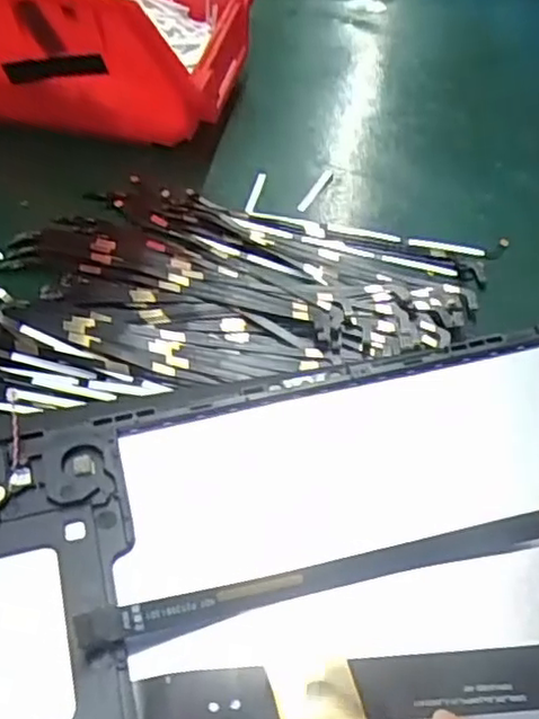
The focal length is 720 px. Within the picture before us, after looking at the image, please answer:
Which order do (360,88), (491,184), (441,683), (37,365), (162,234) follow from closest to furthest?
(441,683), (37,365), (162,234), (491,184), (360,88)

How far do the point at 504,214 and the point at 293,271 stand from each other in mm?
105

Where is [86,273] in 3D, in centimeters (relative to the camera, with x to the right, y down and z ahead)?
(-7.3, -3.4, 29.6)

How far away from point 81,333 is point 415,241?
0.14 metres

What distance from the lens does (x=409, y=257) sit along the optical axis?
1.020 ft

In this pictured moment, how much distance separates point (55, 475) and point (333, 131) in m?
0.25

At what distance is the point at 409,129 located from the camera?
36.7cm

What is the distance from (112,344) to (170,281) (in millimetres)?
37

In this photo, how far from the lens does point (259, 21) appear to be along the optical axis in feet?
1.42

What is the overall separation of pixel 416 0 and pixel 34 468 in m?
0.40

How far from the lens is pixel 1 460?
18.0cm

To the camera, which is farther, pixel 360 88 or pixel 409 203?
pixel 360 88

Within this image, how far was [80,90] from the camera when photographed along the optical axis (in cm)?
33.9

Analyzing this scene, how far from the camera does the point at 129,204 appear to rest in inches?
13.04

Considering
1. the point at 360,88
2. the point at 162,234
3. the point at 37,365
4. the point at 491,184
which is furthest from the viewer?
the point at 360,88

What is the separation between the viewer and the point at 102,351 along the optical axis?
271 mm

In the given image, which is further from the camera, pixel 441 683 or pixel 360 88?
pixel 360 88

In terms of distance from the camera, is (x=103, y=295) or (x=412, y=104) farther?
(x=412, y=104)

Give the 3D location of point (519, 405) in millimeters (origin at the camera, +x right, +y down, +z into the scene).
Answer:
(71, 13, 203)

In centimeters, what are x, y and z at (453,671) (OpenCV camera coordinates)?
(4.1, 6.9, 15.3)

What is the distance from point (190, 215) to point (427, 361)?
0.15 m

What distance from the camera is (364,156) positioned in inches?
13.87

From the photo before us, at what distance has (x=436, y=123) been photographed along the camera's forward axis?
14.68 inches
